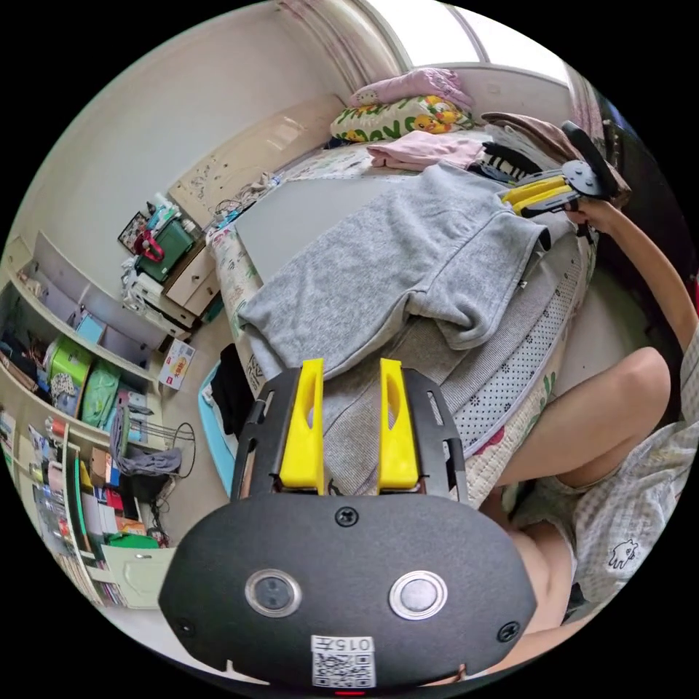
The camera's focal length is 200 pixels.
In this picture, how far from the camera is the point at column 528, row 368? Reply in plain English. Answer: The estimated depth of the point at column 528, row 368 from the camera is 0.2 meters.
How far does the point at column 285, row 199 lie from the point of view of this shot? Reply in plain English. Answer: The range from the camera to the point at column 285, row 199 is 1.0 meters.
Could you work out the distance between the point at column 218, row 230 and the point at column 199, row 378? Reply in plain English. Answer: The real-world distance between the point at column 218, row 230 and the point at column 199, row 378 is approximately 1.4 meters.
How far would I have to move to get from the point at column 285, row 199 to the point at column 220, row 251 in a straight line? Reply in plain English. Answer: Measured in 3D, the distance from the point at column 285, row 199 to the point at column 220, row 251 is 0.5 meters.
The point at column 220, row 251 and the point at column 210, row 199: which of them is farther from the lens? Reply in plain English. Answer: Out of the point at column 220, row 251 and the point at column 210, row 199, the one further from the camera is the point at column 210, row 199.
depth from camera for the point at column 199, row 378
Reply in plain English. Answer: Measured from the camera, the point at column 199, row 378 is 1.6 meters away.
